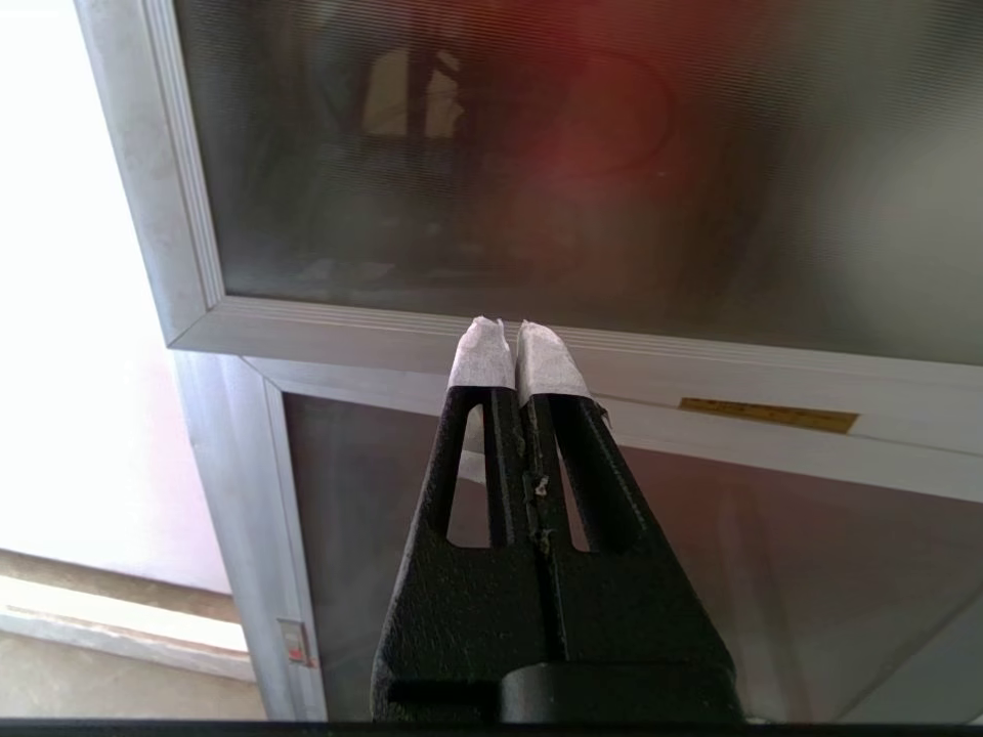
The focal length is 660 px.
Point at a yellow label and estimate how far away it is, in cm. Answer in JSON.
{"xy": [769, 415], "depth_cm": 38.7}
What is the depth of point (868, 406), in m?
0.37
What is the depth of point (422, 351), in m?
0.41
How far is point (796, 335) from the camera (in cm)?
36.4
